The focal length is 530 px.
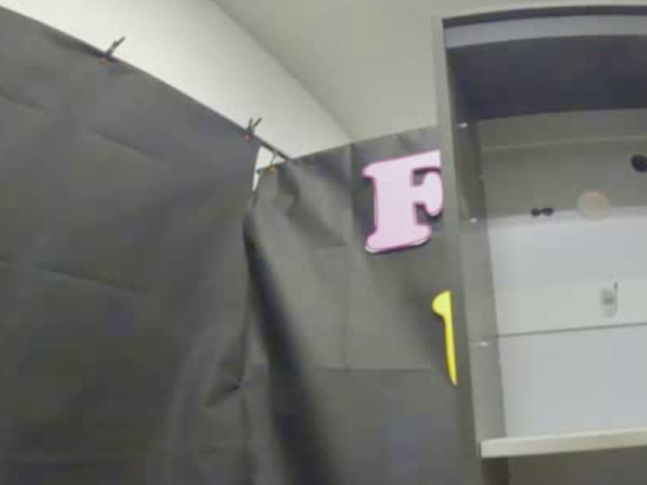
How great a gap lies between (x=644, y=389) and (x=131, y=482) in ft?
3.397

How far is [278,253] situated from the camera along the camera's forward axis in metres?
1.546

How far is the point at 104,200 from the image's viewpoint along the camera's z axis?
1252 millimetres

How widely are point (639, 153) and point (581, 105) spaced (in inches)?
5.87

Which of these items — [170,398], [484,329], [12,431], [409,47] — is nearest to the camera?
[484,329]

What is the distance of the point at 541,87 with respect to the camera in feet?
2.675

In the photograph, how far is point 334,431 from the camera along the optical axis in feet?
3.819

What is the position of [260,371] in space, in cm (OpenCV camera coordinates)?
(-17.3, 37.4, 132.1)

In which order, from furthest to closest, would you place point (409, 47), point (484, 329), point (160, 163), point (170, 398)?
point (409, 47) > point (160, 163) > point (170, 398) > point (484, 329)

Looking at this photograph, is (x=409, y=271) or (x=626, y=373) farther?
(x=409, y=271)

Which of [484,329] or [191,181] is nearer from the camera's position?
[484,329]

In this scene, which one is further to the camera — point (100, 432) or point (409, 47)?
point (409, 47)

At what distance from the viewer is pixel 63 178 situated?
1171 millimetres

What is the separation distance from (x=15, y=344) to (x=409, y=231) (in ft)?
3.468

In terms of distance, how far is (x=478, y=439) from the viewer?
448 mm

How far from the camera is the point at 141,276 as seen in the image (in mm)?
1261

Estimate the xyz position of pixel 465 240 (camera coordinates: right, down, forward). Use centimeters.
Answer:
(16.0, -0.5, 57.7)

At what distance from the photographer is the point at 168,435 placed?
43.74 inches

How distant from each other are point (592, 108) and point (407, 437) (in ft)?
2.947

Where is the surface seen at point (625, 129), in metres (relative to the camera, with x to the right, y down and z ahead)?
(0.529, -0.276, 0.836)

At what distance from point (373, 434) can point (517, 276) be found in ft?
1.949

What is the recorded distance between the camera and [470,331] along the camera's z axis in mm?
507

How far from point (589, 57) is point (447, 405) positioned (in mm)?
874
